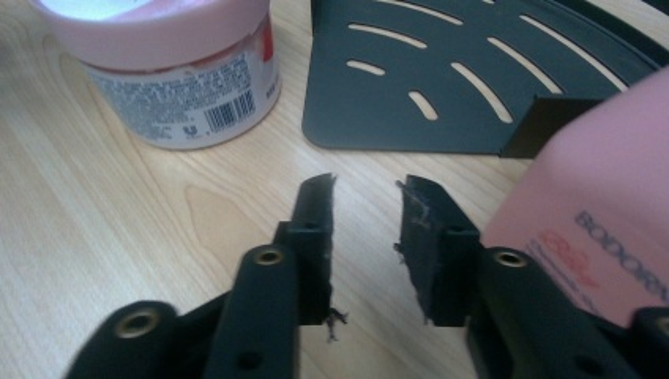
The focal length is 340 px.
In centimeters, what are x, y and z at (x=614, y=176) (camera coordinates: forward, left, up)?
(7.8, -6.4, 0.3)

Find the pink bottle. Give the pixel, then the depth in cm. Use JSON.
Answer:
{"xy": [586, 196], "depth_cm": 8.4}

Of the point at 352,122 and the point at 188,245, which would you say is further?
the point at 352,122

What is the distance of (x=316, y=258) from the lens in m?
0.078

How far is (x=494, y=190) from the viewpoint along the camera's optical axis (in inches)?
6.44

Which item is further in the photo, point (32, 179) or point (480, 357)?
point (32, 179)

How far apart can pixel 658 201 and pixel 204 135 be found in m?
0.167

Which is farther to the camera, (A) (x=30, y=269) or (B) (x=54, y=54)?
(B) (x=54, y=54)

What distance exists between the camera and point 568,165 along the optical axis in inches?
3.43

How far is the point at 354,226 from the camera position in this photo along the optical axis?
153 millimetres

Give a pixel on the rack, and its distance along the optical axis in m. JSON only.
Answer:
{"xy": [459, 81], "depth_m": 0.205}

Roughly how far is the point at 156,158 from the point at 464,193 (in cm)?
15.3

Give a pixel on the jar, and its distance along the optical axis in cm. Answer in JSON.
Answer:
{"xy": [174, 71], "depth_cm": 13.9}

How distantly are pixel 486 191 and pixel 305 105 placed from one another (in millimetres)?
106

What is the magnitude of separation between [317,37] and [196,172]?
12.5 centimetres

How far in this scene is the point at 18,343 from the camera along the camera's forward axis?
125mm

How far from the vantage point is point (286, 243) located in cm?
7.8

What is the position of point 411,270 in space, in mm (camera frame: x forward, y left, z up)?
(95, -21, -23)

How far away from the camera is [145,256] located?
144mm

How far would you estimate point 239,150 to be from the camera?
176 mm
